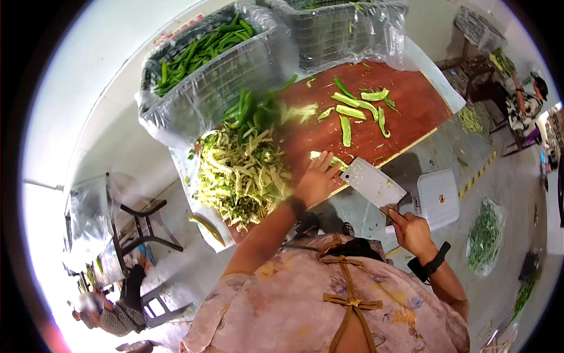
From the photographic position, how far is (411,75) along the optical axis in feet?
1.75

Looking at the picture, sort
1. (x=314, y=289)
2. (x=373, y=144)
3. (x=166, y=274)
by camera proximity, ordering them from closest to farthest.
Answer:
(x=314, y=289), (x=373, y=144), (x=166, y=274)

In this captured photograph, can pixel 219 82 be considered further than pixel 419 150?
No

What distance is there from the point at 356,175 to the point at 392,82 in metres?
0.42

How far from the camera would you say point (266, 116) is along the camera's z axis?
1.801 feet

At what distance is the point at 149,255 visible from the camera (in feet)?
3.68

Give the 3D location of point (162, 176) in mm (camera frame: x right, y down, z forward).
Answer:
(-1245, -93, 1309)

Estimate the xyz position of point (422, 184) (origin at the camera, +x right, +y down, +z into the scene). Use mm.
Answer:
(618, -10, 743)

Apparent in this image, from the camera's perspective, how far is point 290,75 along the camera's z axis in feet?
1.80

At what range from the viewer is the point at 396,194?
0.43 m

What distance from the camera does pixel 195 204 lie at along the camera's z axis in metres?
0.55

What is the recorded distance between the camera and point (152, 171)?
1.32 m

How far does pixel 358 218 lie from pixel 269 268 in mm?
1060

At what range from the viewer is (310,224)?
46.5 centimetres

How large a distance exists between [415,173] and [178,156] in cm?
149.0

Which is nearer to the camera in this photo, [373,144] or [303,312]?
[303,312]

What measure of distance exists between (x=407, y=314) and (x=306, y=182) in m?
0.38

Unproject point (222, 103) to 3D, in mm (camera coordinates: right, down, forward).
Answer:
(-239, -265, 494)

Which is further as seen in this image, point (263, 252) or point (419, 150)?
point (419, 150)

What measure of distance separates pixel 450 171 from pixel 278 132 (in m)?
0.93

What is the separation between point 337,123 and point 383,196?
26.4 cm

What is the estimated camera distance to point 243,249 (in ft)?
1.00

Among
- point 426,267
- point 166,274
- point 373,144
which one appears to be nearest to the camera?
point 426,267
